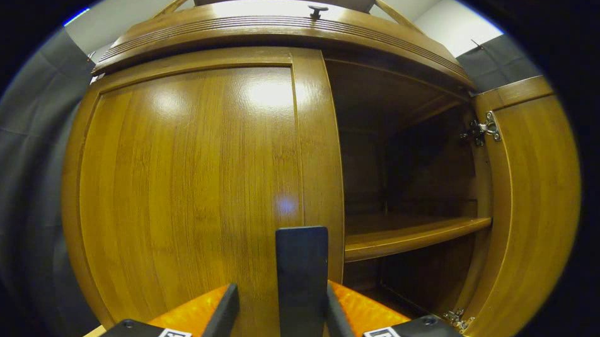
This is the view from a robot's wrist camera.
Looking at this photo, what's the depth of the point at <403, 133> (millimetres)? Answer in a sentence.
The point at <403, 133> has a depth from the camera of 449 mm.

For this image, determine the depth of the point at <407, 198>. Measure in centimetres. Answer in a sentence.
Relative to the camera, the point at <407, 198> sits at a depth of 42.9 cm.

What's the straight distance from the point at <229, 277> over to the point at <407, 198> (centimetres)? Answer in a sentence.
The actual distance between the point at <229, 277> and the point at <407, 198> is close to 43.5 cm.

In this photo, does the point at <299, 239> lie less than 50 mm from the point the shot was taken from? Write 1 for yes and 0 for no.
0

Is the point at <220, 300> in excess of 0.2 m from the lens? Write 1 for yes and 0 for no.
0

